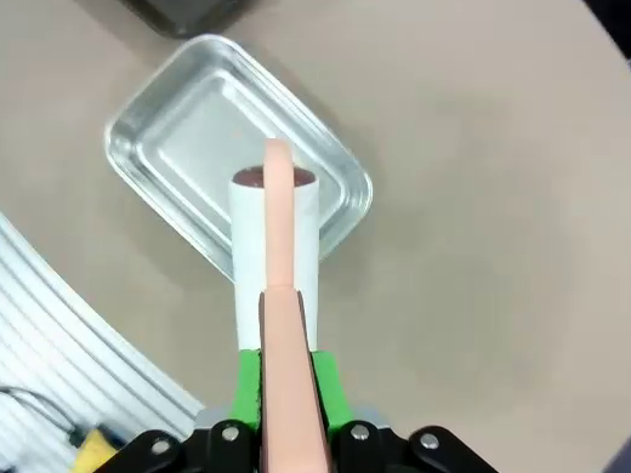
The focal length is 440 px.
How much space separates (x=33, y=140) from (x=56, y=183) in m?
0.048

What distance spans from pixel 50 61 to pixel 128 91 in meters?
0.088

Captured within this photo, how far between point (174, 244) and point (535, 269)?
1.123 ft

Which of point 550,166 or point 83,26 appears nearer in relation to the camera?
point 83,26

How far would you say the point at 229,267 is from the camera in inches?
12.59

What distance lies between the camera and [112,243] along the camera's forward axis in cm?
35.2

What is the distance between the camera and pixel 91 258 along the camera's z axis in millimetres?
350

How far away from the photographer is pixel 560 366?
41.7 centimetres

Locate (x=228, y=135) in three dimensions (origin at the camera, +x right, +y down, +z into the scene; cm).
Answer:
(-7.1, -8.5, 35.5)

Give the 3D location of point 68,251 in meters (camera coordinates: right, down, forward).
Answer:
(-0.218, 0.011, 0.347)

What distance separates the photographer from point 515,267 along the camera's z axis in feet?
1.305

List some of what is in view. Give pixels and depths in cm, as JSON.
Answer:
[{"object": "small steel pan", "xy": [185, 134], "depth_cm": 35.0}, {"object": "cleaning roller", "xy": [249, 255], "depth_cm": 19.2}]

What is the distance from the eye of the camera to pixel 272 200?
0.170 metres

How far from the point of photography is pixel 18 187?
0.335 metres

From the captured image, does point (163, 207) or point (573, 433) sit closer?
point (163, 207)

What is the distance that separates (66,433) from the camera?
0.502 meters

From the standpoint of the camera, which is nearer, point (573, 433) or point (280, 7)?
point (280, 7)

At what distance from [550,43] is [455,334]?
313 mm
